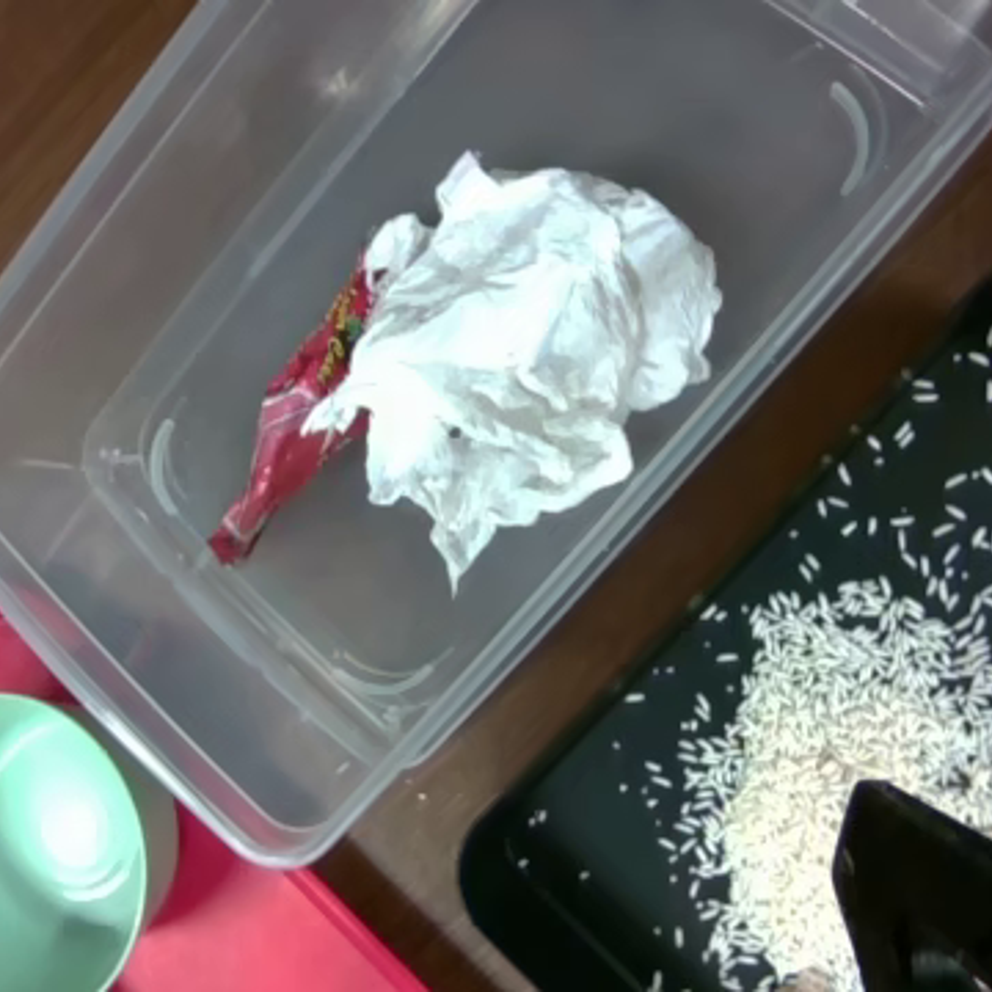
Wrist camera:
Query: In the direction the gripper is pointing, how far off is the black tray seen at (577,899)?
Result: 15.4 cm
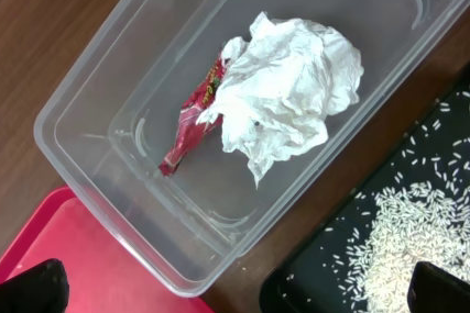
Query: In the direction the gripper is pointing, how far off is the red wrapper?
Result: 23.3 cm
